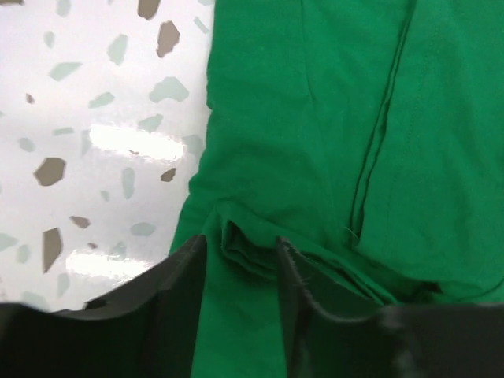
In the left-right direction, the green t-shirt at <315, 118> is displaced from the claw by 4 cm right.
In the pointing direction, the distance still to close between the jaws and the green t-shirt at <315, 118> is 7 cm.
